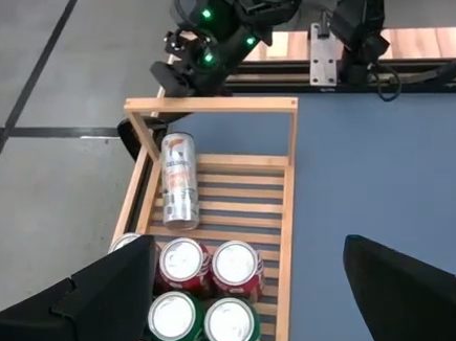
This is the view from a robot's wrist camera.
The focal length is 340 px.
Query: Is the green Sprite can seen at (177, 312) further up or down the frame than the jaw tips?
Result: The green Sprite can seen at (177, 312) is further down in the frame.
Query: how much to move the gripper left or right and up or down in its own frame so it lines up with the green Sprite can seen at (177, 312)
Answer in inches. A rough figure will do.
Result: Go 2 inches to the left and 8 inches down.
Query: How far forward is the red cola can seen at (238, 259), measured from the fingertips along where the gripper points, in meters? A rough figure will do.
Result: I'd say 0.26 meters.
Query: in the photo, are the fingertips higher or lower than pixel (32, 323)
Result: The fingertips are higher in the photo.
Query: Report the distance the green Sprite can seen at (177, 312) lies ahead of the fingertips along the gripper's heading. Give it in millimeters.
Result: Around 216 millimeters forward.
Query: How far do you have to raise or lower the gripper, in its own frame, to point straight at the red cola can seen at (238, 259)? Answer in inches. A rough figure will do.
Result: The up/down move of the end effector in its own frame that lines it up with the red cola can seen at (238, 259) is 6 inches down.
